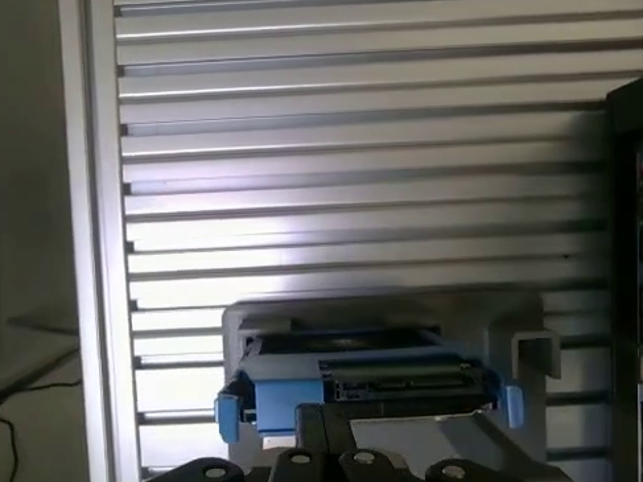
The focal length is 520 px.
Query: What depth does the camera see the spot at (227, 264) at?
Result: 0.351 m
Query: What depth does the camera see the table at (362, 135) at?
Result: 0.355 m
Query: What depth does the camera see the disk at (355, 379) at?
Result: 0.205 m
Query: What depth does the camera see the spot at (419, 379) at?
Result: 0.206 m
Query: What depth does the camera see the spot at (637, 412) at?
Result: 0.350 m
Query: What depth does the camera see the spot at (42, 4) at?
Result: 1.150 m
